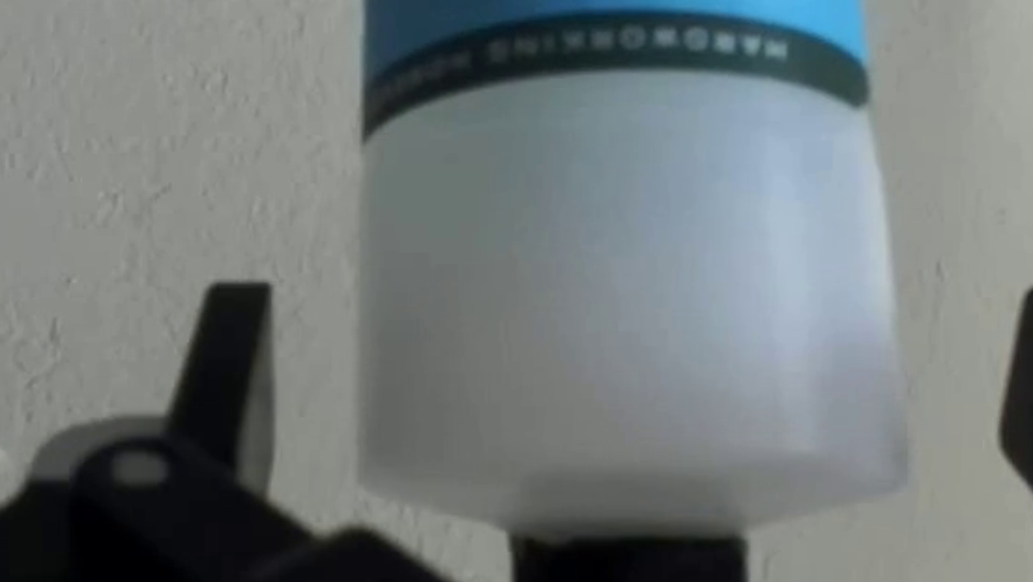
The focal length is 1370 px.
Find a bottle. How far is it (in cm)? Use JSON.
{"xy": [631, 362], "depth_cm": 13.9}
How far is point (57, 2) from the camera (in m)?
0.329
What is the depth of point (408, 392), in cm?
15.2
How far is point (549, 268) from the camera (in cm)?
14.4
